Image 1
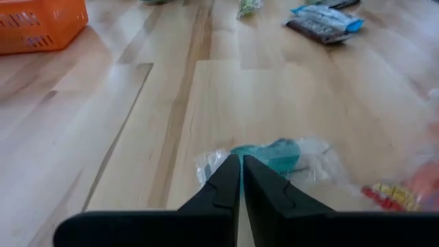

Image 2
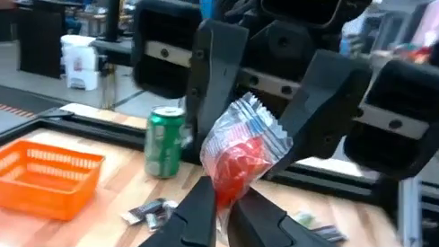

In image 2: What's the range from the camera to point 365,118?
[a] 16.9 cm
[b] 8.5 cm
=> [a]
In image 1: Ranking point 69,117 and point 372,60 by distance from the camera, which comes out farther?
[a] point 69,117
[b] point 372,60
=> [b]
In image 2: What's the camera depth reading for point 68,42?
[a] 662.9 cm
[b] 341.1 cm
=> [b]
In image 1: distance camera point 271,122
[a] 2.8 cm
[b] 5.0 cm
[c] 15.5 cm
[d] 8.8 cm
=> [c]
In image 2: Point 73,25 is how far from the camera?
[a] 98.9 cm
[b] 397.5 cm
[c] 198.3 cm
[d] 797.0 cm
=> [b]
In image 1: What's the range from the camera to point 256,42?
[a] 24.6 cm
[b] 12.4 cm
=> [a]
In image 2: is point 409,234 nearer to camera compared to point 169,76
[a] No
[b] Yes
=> [a]
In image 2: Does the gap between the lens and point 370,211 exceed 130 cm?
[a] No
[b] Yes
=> [a]
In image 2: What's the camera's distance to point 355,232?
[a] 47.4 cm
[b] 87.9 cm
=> [a]
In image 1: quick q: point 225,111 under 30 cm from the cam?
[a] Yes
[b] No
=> [a]
